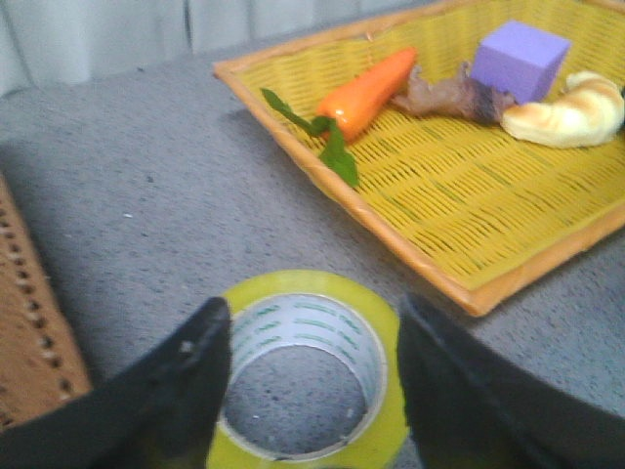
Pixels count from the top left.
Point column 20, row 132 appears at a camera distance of 431 mm.
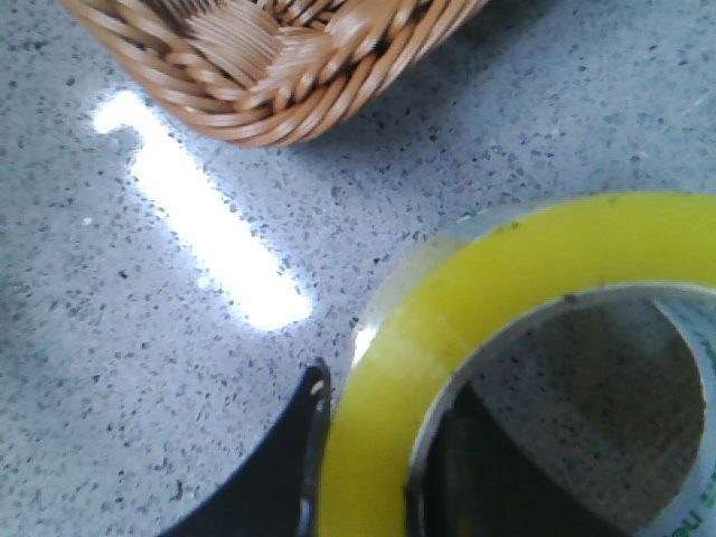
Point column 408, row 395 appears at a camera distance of 99 mm.
